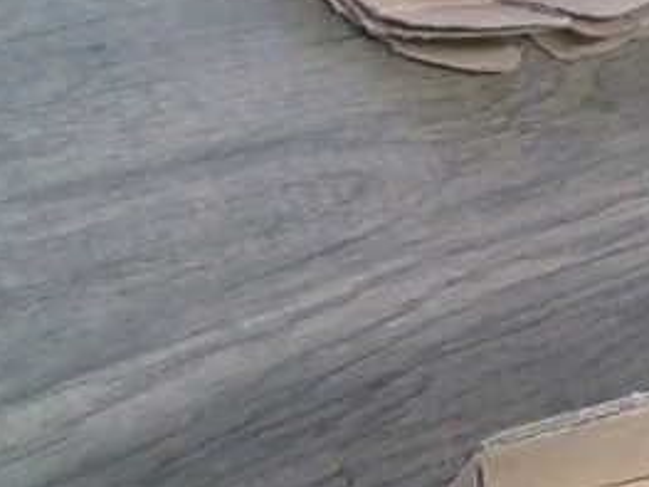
How far does the camera sit from the spot at column 193, row 297, in mm? Just the number.
291
Find the depth of the spot at column 196, row 273. Measure in mm. Just the number.
297
How far from the spot at column 193, row 297 is the spot at column 230, row 401, in mm? Just the number.
37
Which is further into the scene, the spot at column 230, row 401 or the spot at column 57, row 33?
spot at column 57, row 33
